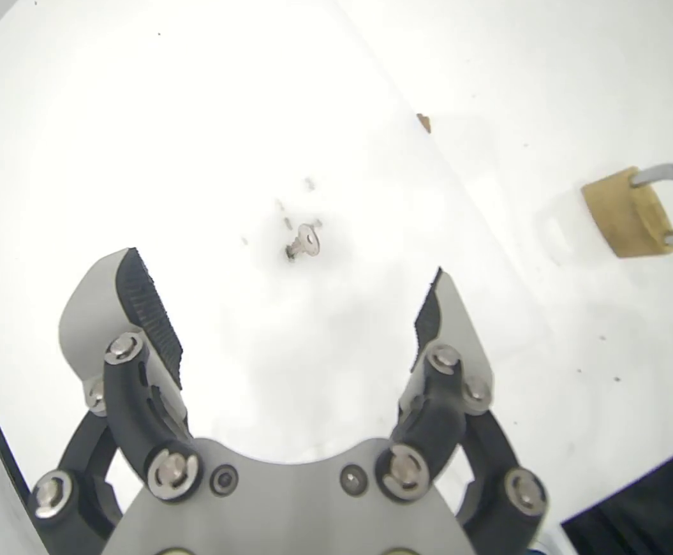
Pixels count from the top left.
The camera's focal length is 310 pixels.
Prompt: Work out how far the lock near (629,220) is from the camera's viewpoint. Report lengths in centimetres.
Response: Around 15.9 cm.

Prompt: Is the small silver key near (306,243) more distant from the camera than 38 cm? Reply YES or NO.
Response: NO

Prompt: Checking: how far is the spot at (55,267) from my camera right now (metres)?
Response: About 0.218 m from the camera.

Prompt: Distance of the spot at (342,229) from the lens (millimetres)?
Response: The depth is 193 mm.

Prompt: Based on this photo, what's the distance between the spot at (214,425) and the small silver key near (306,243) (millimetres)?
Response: Roughly 140 mm in a straight line.

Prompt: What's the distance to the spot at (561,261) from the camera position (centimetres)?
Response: It's 18.2 cm away.

